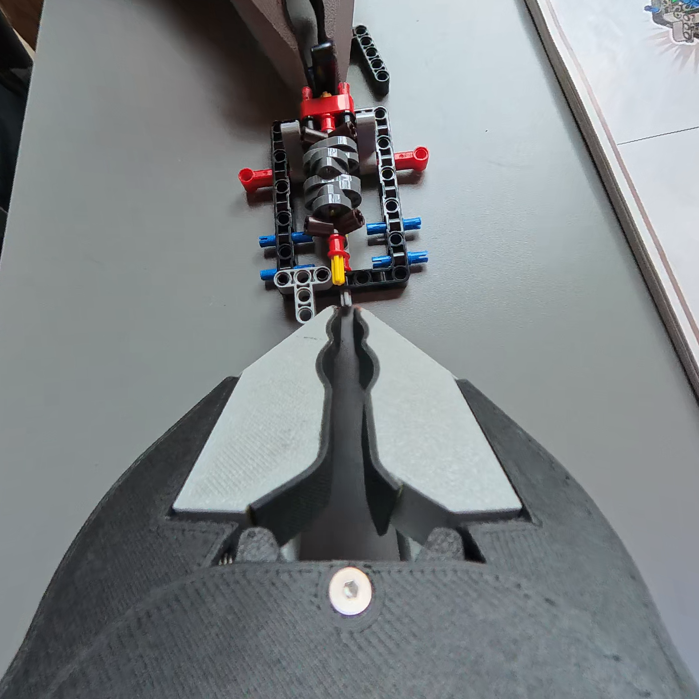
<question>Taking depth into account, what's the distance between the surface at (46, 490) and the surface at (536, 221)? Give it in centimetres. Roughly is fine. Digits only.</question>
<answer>24</answer>
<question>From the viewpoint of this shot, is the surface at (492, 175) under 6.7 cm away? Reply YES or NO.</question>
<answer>NO</answer>
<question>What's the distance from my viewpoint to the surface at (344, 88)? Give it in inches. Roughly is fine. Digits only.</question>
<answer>6</answer>
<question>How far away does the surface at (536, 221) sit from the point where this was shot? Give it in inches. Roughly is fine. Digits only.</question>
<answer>6</answer>
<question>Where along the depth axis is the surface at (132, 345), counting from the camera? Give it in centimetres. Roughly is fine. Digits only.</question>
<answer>16</answer>
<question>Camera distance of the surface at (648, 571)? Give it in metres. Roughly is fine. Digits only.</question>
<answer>0.13</answer>
